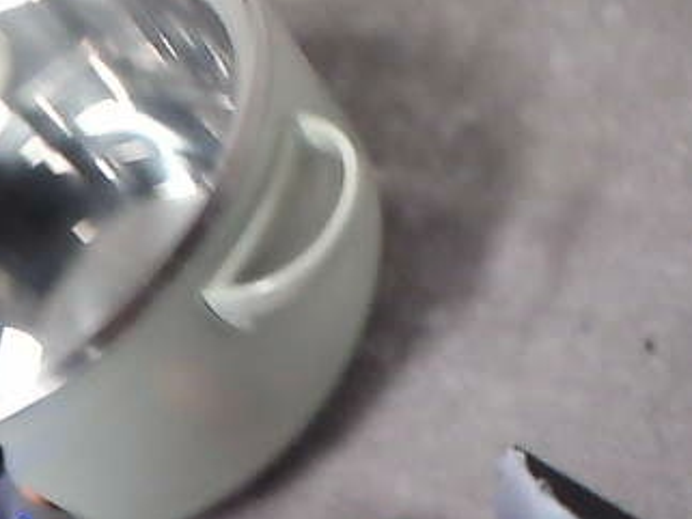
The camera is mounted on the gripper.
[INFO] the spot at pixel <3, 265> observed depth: 46.5 centimeters.
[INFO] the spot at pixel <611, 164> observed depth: 41.1 centimeters.
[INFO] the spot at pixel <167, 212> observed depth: 47.2 centimeters.
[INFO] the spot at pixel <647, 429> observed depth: 35.3 centimeters.
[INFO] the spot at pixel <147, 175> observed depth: 47.1 centimeters.
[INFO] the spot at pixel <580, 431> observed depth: 36.1 centimeters.
